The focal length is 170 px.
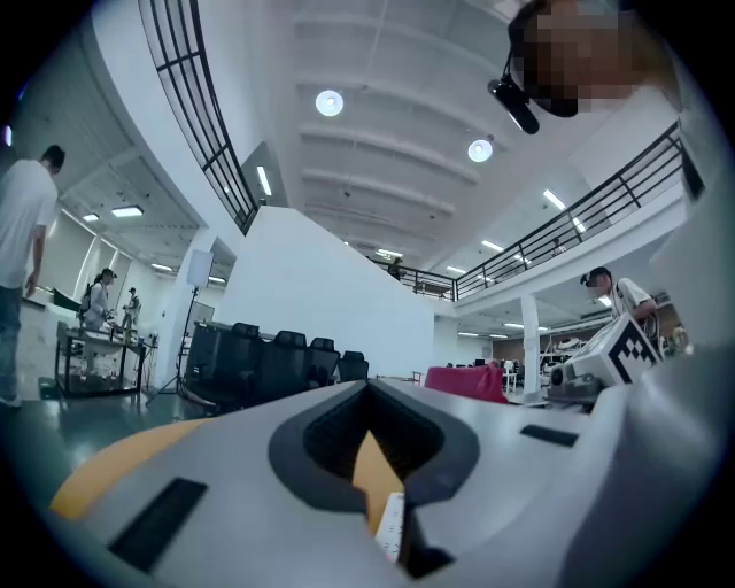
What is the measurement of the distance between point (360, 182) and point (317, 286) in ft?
13.044

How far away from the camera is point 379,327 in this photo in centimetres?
325.9

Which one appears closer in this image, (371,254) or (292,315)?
(292,315)

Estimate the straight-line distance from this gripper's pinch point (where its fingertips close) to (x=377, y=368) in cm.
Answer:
315.4

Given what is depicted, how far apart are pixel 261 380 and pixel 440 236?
718.5cm

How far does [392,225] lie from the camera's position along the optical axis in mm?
6556

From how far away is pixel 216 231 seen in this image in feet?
7.673

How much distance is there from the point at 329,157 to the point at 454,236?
495.9 centimetres

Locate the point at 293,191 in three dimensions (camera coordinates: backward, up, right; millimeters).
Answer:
(-5031, 3445, -2451)

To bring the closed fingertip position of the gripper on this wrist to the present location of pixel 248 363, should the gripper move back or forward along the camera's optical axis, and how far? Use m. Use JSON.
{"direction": "forward", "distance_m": 1.651}

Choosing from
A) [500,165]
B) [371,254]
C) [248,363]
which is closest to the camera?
[248,363]

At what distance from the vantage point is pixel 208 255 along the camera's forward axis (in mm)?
1674

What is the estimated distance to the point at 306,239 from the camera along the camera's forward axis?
3435mm

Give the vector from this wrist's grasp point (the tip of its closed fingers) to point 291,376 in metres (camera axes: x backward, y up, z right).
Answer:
(-1.568, -0.824, -0.823)

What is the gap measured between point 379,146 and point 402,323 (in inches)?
181.93

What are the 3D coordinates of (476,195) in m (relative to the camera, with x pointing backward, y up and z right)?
(-4.579, 3.160, 3.474)

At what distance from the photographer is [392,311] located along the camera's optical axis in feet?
11.296

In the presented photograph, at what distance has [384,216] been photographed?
6.223 m

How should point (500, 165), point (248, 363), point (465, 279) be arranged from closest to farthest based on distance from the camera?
1. point (248, 363)
2. point (500, 165)
3. point (465, 279)

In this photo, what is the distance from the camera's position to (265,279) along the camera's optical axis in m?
3.001

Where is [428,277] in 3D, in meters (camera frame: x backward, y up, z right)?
(-5.705, 0.585, 2.101)

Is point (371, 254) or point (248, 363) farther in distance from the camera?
point (371, 254)

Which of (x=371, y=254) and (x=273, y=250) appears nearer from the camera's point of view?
(x=273, y=250)

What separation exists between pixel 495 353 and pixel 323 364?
6788 mm

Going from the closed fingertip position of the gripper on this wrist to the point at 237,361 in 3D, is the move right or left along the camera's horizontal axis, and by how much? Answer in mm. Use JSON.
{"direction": "left", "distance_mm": 1581}

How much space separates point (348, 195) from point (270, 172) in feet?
8.673

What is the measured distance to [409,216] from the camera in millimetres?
6016
